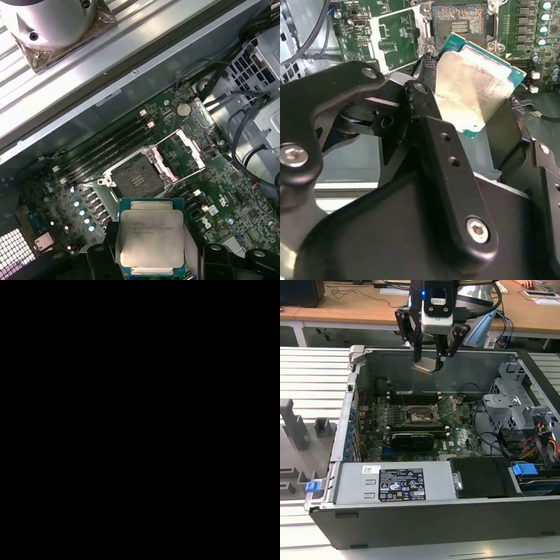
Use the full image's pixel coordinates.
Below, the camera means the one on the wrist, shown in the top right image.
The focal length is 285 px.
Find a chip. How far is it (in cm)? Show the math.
Position in the image: (468, 79)
Edge pixels: (436, 70), (499, 106)
Size in the image = √((499 − 436)² + (106 − 70)²) = 73 px
Real size ≈ 3.9 cm
Distance from the camera = focal length × real size / size in the image = 285 × 3.9 / 73 = 15.2 cm
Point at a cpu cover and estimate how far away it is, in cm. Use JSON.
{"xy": [391, 39], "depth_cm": 32.7}
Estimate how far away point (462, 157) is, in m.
0.082
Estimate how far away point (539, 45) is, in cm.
32.7
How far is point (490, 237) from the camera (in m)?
0.062
